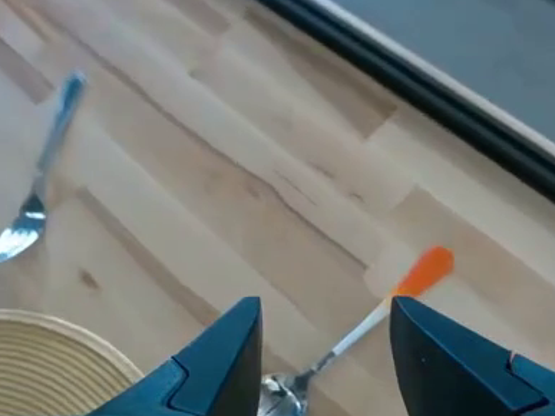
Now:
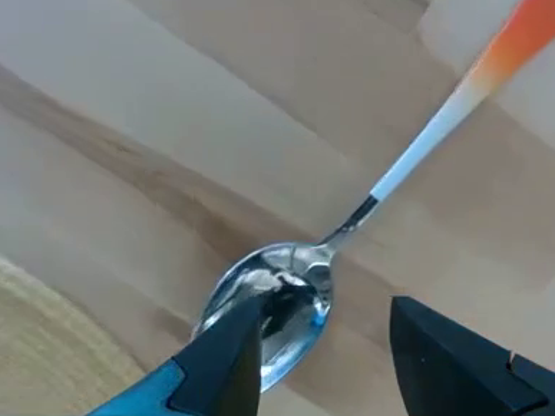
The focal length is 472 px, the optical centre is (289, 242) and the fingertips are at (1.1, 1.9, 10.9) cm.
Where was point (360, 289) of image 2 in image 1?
[323, 407]
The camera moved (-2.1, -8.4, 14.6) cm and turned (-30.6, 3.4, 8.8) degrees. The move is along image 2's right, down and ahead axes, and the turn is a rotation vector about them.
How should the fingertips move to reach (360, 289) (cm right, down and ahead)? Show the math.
Match in image 1: (323, 407)
Lens distortion: small
Corrected for the turn = (323, 407) rotated by (30.6, -3.4, -8.8) degrees = (298, 143)
Shift in y = 143 - 289 = -146 px
Pixels from centre = 143 - 242 = -99 px
Depth = (focal length · move down - pixels from centre · move ahead) / shift = (472 · (-8.4) - (-99) · 14.6) / (-146) = (-3964.8 - (-1445.4)) / (-146) = -2519.4 / (-146) = 17.3 cm
Right of the camera = (x - centre x) · depth / focal length = (360 - 289) · 17.3 / 472 = 2.6 cm
Down from the camera = (y - centre y) · depth / focal length = (289 - 242) · 17.3 / 472 = 1.7 cm
Offset = (right, down, depth) - fingertips = (2.6, 1.7, 17.3) - (1.1, 1.9, 10.9) = (1.5, -0.2, 6.4) cm
If I closed now, would that point be between the fingertips? no
